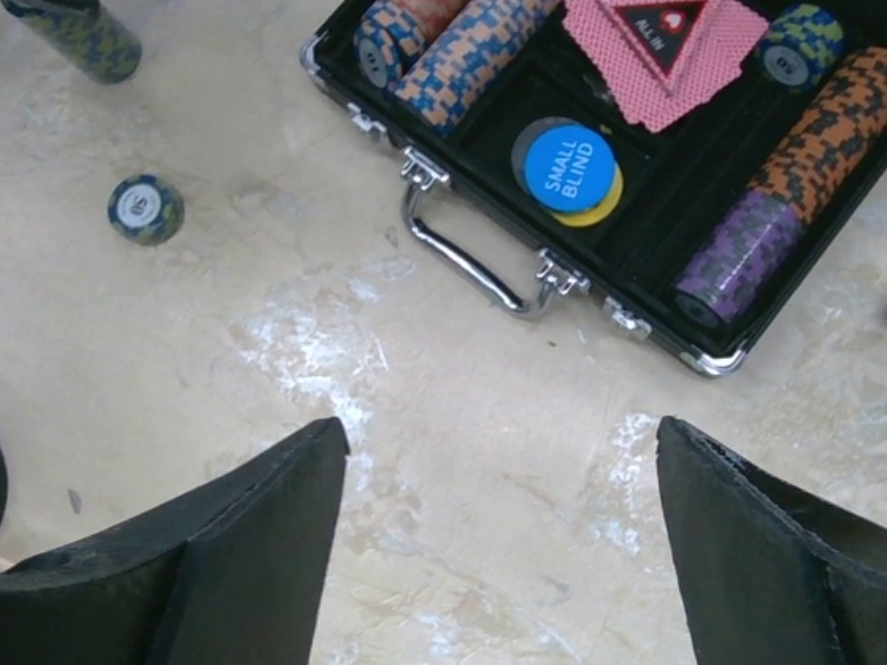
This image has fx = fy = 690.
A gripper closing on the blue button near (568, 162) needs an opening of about 1.9 inches.
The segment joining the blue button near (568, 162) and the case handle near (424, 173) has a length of 3.1 inches.
